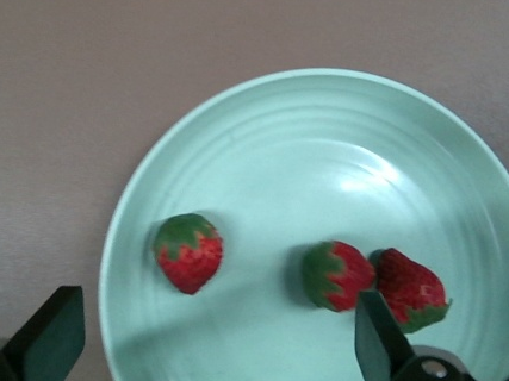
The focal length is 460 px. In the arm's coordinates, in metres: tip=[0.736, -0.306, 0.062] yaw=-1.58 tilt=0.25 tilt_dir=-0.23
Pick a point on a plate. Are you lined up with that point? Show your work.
Plate: at (297, 158)
Spot straight below the gripper: (221, 289)
Gap right in the picture: about 0.037 m
Gap up in the picture: about 0.062 m
Picture right, in the arm's axes = (cos(yaw), sin(yaw)) = (cos(-1.58), sin(-1.58)) = (-0.009, -1.000)
Picture up, in the arm's axes = (-sin(yaw), cos(yaw)) = (1.000, -0.009)
Move = gap right * picture right + gap up * picture up = 0.037 * (-0.009, -1.000) + 0.062 * (1.000, -0.009) = (0.062, -0.038) m
Goal = tip + move = (0.736, -0.306) + (0.062, -0.038) = (0.798, -0.344) m
Length of the move = sqrt(0.062^2 + (-0.038)^2) = 0.073 m
Lined up (within 0.02 m)? 0.073 >= 0.02, so no
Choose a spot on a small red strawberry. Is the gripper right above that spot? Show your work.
Small red strawberry: at (188, 243)
Spot straight below the gripper: (221, 289)
Gap right in the picture: about -0.014 m
Gap up in the picture: about 0.023 m
Picture right, in the arm's axes = (cos(yaw), sin(yaw)) = (cos(-1.58), sin(-1.58)) = (-0.009, -1.000)
Picture up, in the arm's axes = (-sin(yaw), cos(yaw)) = (1.000, -0.009)
Move = gap right * picture right + gap up * picture up = -0.014 * (-0.009, -1.000) + 0.023 * (1.000, -0.009) = (0.023, 0.014) m
Goal = tip + move = (0.736, -0.306) + (0.023, 0.014) = (0.759, -0.292) m
Length of the move = sqrt(0.023^2 + 0.014^2) = 0.027 m
Lined up (within 0.02 m)? 0.027 >= 0.02, so no
